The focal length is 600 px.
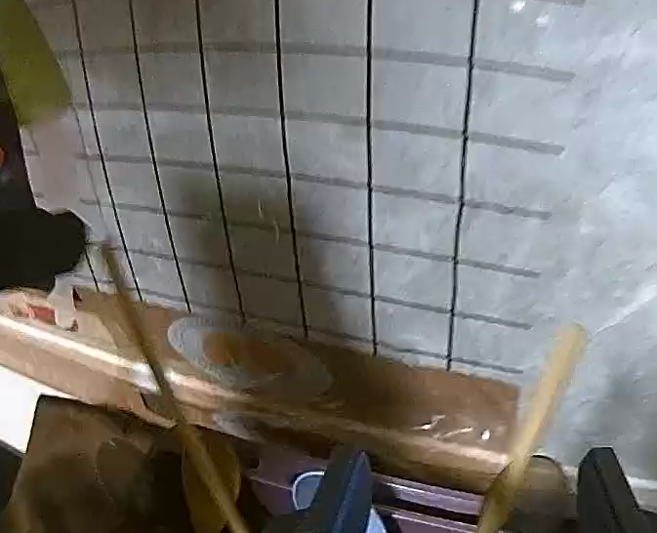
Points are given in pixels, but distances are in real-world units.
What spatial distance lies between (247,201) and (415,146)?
9.5cm

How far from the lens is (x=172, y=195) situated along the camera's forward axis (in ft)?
1.04

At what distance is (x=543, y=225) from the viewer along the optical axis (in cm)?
24.0

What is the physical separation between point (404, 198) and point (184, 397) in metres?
0.23

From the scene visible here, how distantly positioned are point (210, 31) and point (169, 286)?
0.537ft

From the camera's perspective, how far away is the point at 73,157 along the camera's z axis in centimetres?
33.4

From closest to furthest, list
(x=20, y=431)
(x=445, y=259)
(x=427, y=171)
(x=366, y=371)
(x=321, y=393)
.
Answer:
(x=427, y=171), (x=445, y=259), (x=366, y=371), (x=321, y=393), (x=20, y=431)

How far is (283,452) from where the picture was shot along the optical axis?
0.905 ft

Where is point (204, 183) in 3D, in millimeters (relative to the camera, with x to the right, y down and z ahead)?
(-65, -43, 304)

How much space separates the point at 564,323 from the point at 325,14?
0.571ft

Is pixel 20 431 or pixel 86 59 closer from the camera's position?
pixel 86 59

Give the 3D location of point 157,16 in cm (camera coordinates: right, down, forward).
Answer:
(-8.5, -11.6, 25.9)

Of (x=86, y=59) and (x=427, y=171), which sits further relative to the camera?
(x=86, y=59)

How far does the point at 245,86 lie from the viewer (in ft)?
0.86

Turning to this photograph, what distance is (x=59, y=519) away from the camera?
360mm

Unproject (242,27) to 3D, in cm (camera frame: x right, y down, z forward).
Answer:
(-4.1, -10.2, 24.5)

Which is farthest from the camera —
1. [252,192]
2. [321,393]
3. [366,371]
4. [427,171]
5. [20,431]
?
[20,431]

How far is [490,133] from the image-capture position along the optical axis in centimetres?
22.7

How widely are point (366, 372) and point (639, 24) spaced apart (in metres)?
0.23

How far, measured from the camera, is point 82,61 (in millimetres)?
292

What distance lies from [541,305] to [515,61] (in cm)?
11.4

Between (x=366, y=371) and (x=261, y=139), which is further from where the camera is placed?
(x=366, y=371)

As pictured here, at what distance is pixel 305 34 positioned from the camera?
0.24 m
